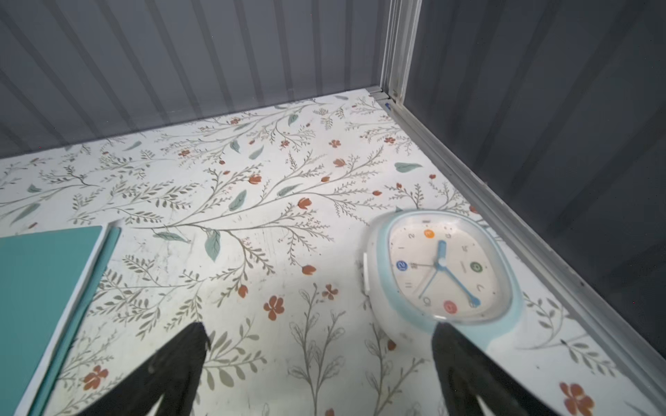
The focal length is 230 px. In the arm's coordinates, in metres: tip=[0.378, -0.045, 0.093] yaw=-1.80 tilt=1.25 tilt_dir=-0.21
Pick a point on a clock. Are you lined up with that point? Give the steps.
Clock: at (443, 274)
Spot straight below the gripper: (324, 380)
Offset right in the picture ≈ 0.081 m
Offset up in the picture ≈ 0.048 m
Picture right, in the arm's axes = (cos(yaw), sin(yaw)) = (cos(-1.80), sin(-1.80)) = (-0.227, -0.974)
Picture up, in the arm's axes = (-sin(yaw), cos(yaw)) = (0.974, -0.227)
Move = offset right · picture right + offset up · picture up = 0.081 · (-0.227, -0.974) + 0.048 · (0.974, -0.227) = (0.028, -0.090) m
New position = tip + move = (0.378, -0.045) + (0.028, -0.090) = (0.406, -0.135) m
Length of the move = √(0.028² + (-0.090)²) = 0.094 m
Lined up (within 0.02 m)? 0.094 ≥ 0.02, so no
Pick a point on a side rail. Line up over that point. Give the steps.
Side rail: at (505, 216)
Spot straight below the gripper: (324, 380)
Offset right in the picture ≈ 0.204 m
Offset up in the picture ≈ 0.143 m
Picture right, in the arm's axes = (cos(yaw), sin(yaw)) = (cos(-1.80), sin(-1.80)) = (-0.227, -0.974)
Picture up, in the arm's axes = (-sin(yaw), cos(yaw)) = (0.974, -0.227)
Move = offset right · picture right + offset up · picture up = 0.204 · (-0.227, -0.974) + 0.143 · (0.974, -0.227) = (0.093, -0.231) m
New position = tip + move = (0.378, -0.045) + (0.093, -0.231) = (0.471, -0.276) m
Length of the move = √(0.093² + (-0.231)²) = 0.249 m
Lined up already (within 0.02 m)? 0.249 ≥ 0.02, so no
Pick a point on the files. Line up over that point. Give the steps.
Files: at (80, 288)
Spot straight below the gripper: (324, 380)
Offset right in the picture ≈ -0.209 m
Offset up in the picture ≈ 0.062 m
Picture right, in the arm's axes = (cos(yaw), sin(yaw)) = (cos(-1.80), sin(-1.80)) = (-0.227, -0.974)
Picture up, in the arm's axes = (-sin(yaw), cos(yaw)) = (0.974, -0.227)
Move = offset right · picture right + offset up · picture up = -0.209 · (-0.227, -0.974) + 0.062 · (0.974, -0.227) = (0.108, 0.189) m
New position = tip + move = (0.378, -0.045) + (0.108, 0.189) = (0.486, 0.144) m
Length of the move = √(0.108² + 0.189²) = 0.218 m
Lined up already (within 0.02 m)? 0.218 ≥ 0.02, so no
